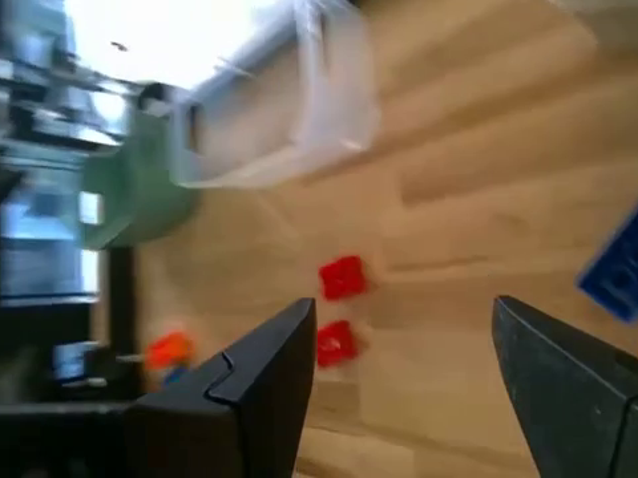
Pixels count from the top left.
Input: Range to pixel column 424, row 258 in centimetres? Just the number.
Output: 30.9
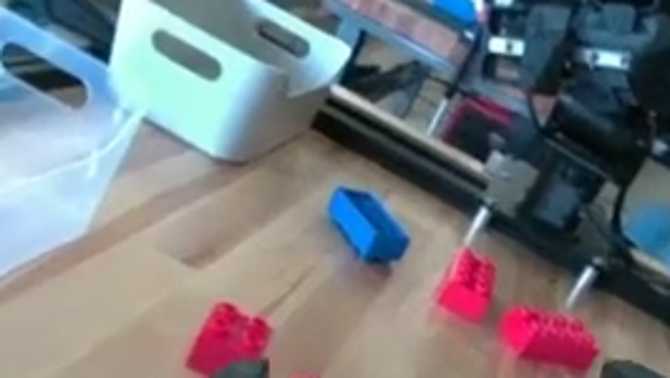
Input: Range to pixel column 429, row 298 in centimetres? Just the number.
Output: 56.5
